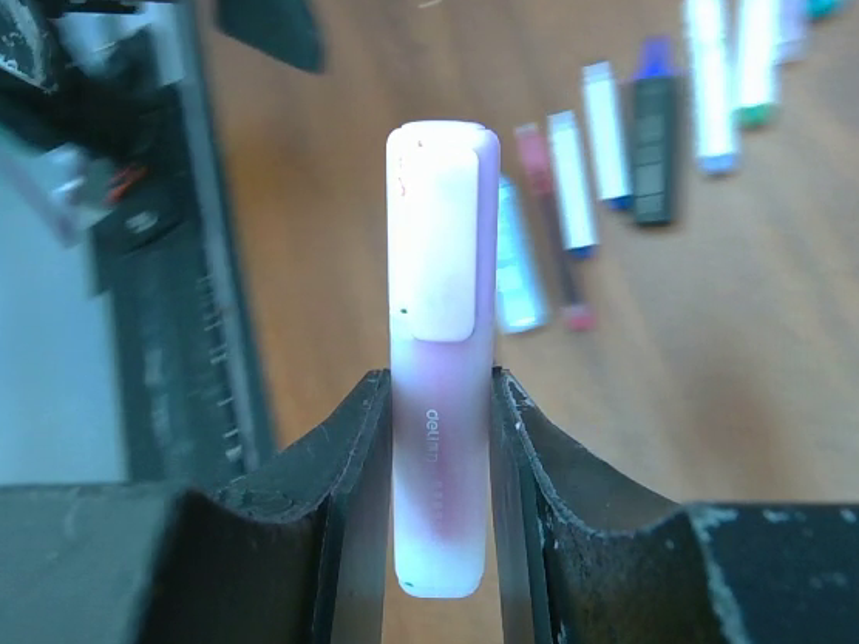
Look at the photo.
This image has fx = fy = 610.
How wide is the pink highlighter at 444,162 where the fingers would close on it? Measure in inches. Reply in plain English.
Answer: To grasp the pink highlighter at 444,162, the gripper must open about 0.9 inches.
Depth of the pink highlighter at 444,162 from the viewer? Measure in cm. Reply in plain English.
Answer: The camera sees the pink highlighter at 444,162 at a depth of 11.8 centimetres.
